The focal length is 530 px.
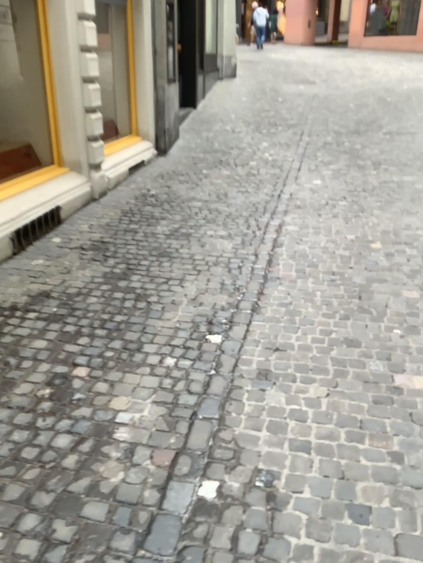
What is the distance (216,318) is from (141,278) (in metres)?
0.79

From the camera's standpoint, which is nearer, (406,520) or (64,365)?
(406,520)

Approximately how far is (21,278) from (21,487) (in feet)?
6.92

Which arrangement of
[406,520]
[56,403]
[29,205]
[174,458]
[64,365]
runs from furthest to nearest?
1. [29,205]
2. [64,365]
3. [56,403]
4. [174,458]
5. [406,520]

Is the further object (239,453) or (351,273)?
(351,273)

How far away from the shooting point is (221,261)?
4.16 m

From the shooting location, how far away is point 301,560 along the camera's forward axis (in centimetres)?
176

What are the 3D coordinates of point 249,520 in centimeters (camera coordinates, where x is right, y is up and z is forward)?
(14, -87, 192)

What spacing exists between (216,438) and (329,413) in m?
0.55

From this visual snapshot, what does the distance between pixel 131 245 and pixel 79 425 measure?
2242mm

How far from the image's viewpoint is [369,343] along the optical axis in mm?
3039

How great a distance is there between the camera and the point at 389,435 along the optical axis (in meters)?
2.33

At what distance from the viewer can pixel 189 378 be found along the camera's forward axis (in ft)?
9.01

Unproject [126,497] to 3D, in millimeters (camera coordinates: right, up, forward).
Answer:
(-325, -833, 2017)

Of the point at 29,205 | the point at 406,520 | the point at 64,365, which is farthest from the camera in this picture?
the point at 29,205

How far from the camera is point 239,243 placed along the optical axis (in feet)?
14.5

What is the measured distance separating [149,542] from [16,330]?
177 cm

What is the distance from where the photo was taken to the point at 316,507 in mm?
1968

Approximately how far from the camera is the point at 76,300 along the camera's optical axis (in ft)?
11.6

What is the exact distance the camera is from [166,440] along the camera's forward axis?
2.31 m

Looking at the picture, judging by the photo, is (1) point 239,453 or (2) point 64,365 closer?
(1) point 239,453

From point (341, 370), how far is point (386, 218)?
8.32 feet

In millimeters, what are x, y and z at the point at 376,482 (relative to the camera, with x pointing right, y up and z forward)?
(652, -795, 2079)
